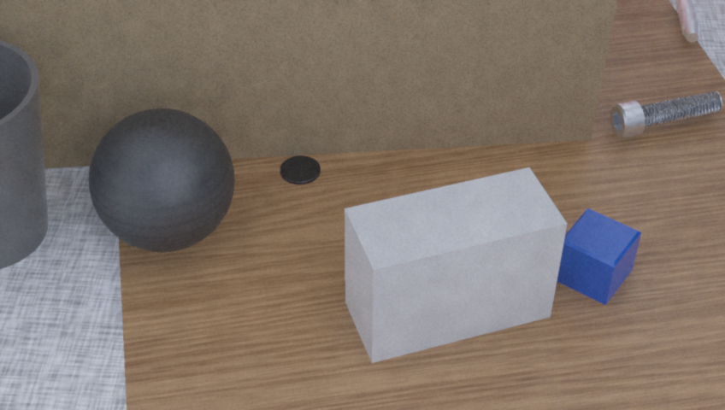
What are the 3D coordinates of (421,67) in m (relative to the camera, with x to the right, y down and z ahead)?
(0.029, -0.068, 0.556)

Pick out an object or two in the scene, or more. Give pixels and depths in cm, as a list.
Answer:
- coin [300,170]: 57.6 cm

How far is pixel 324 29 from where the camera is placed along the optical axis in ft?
1.759

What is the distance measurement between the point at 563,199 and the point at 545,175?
19mm

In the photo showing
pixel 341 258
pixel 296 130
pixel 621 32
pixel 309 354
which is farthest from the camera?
pixel 621 32

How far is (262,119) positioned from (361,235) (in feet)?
0.432

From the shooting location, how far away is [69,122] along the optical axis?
1.839 ft

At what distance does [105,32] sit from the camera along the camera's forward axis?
526 mm

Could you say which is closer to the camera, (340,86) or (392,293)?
(392,293)

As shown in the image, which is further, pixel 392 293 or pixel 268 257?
pixel 268 257

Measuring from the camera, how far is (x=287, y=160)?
1.910ft

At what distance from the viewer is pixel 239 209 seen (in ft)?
1.830

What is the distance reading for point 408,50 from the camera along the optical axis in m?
0.549

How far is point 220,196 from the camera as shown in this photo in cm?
50.8

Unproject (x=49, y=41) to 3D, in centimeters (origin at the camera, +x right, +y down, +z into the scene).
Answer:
(-14.7, -7.7, 52.7)

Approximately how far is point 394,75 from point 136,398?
20.2 cm

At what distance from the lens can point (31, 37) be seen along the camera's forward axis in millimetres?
525

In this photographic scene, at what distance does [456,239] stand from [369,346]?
0.063 metres
